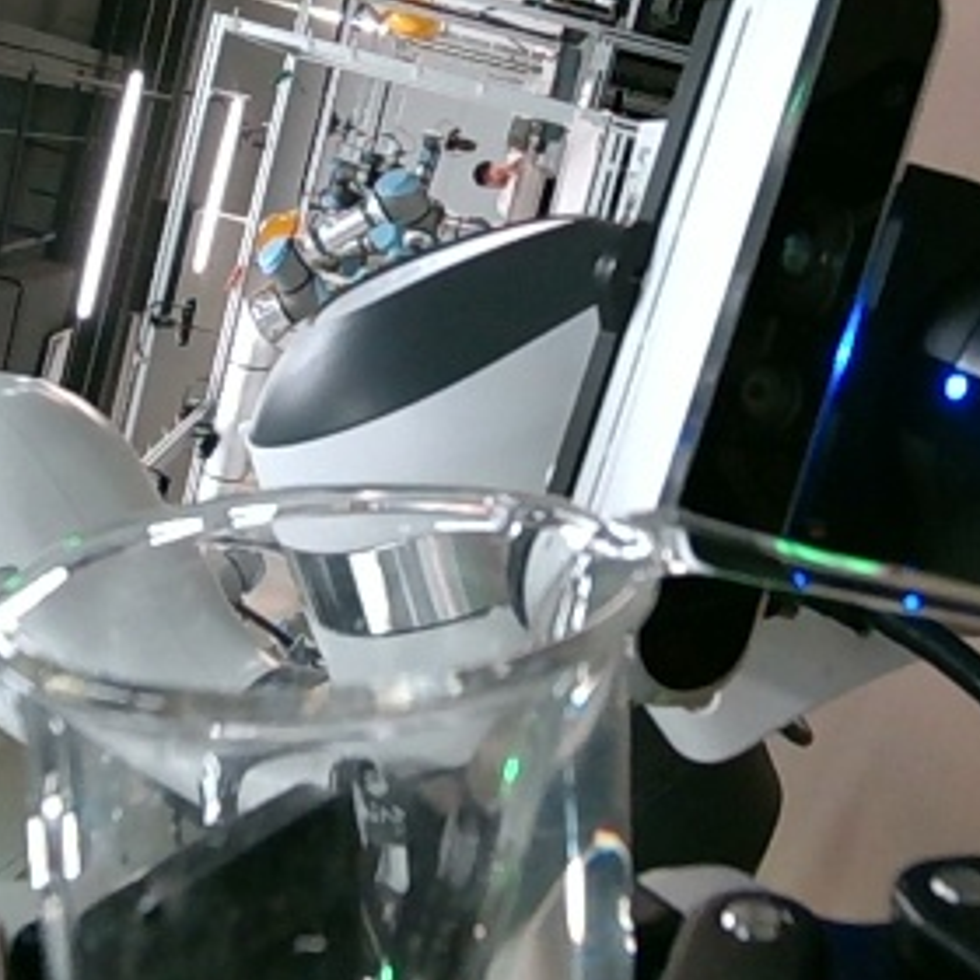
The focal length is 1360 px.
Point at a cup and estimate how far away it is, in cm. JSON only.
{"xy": [330, 862], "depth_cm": 9.8}
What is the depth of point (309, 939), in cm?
9.6
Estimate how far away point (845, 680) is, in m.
0.263
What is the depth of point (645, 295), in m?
0.228
